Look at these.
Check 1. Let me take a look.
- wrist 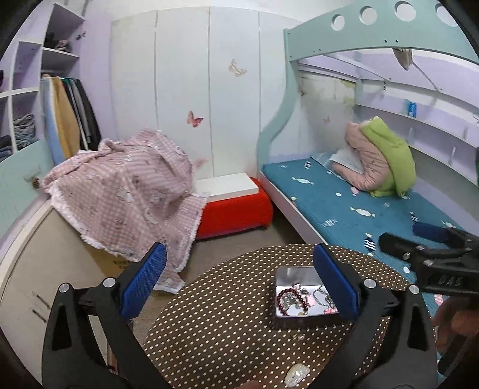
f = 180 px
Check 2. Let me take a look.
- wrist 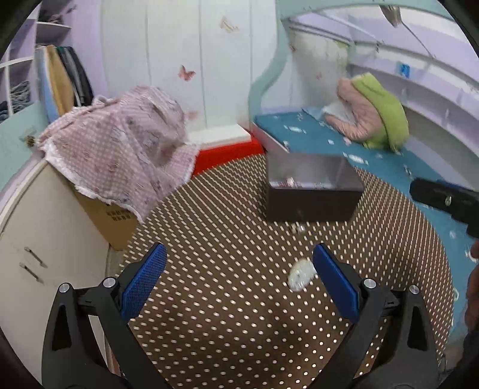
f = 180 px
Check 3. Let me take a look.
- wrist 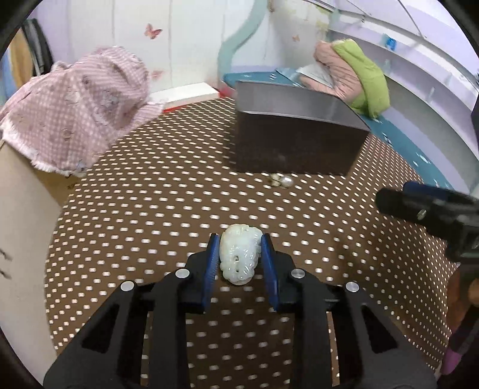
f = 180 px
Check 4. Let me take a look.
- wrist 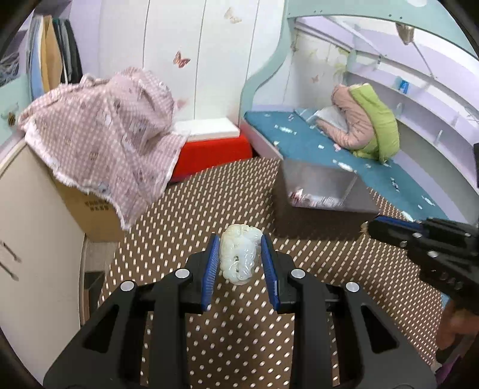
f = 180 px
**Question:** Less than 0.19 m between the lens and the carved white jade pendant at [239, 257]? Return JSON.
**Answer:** {"answer": true}

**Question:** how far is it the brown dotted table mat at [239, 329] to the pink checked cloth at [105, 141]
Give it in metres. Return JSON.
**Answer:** {"answer_m": 0.686}

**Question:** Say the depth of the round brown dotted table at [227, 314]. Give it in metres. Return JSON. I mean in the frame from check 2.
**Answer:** {"answer_m": 0.165}

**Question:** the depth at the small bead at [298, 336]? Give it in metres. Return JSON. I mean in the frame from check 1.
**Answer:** {"answer_m": 0.215}

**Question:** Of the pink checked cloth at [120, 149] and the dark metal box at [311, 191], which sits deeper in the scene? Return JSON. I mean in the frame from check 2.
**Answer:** {"answer": "pink checked cloth"}

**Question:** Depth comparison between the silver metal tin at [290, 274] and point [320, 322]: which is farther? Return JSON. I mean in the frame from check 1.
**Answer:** {"answer": "silver metal tin at [290, 274]"}

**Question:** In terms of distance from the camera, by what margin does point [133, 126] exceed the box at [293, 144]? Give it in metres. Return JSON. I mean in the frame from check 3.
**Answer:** {"answer_m": 0.715}

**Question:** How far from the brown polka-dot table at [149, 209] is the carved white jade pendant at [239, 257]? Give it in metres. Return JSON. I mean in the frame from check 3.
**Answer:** {"answer_m": 0.089}

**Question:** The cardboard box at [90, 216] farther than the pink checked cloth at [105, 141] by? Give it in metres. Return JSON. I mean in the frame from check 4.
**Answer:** {"answer_m": 0.207}

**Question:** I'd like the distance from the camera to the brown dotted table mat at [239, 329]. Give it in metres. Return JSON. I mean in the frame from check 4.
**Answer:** {"answer_m": 0.144}

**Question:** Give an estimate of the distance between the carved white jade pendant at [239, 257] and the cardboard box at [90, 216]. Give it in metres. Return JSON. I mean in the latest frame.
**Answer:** {"answer_m": 0.991}

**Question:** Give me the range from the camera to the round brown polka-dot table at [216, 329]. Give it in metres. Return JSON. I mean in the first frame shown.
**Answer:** {"answer_m": 0.242}

